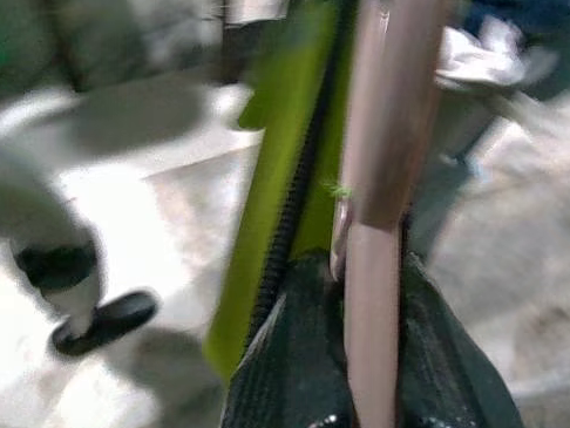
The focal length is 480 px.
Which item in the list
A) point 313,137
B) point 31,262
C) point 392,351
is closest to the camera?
point 392,351

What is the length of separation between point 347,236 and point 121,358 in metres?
0.873

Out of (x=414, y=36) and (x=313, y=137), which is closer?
(x=414, y=36)

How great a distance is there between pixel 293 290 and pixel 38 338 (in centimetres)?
91.5

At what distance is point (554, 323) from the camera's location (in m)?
0.993

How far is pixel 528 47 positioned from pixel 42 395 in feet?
2.942

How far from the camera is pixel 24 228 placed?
0.488 m

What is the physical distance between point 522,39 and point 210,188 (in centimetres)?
68.5

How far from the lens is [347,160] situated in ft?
0.226

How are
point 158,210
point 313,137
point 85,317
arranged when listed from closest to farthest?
point 313,137
point 85,317
point 158,210

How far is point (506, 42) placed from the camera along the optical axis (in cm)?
54.4

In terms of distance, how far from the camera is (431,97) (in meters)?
0.064

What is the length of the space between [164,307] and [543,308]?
2.649 feet

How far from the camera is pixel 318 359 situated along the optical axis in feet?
0.199

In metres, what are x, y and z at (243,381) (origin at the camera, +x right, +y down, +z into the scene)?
(-0.005, 0.022, 0.063)

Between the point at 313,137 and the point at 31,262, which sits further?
the point at 31,262

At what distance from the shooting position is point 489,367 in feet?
0.207

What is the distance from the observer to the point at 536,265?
1066mm

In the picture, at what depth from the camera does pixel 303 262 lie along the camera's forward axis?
3.14 inches

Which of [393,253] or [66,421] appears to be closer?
[393,253]

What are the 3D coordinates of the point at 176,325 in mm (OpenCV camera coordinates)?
(-202, 209, 891)

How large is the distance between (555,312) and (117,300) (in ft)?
3.004

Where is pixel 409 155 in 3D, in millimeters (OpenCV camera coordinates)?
(17, -8, 64)
